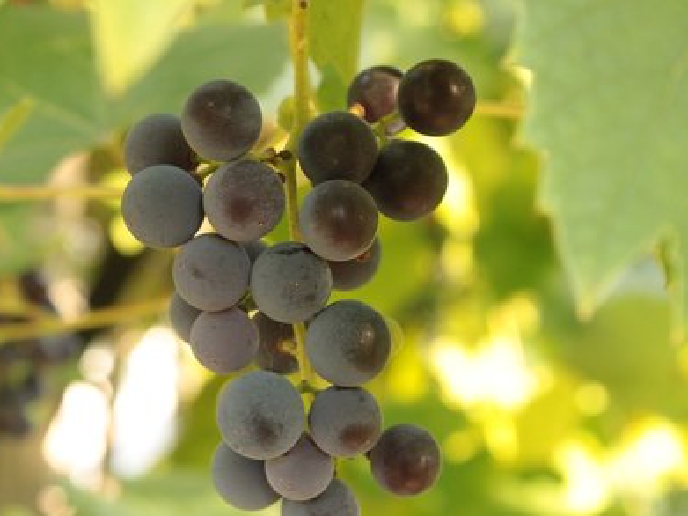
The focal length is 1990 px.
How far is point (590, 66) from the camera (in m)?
0.321
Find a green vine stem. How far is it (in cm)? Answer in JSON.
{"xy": [69, 324], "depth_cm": 52.9}
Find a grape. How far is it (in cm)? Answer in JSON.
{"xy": [259, 414], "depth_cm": 33.9}
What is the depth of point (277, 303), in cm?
33.9
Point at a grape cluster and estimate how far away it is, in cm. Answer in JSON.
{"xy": [296, 279], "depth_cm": 33.8}
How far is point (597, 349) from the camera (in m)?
0.744
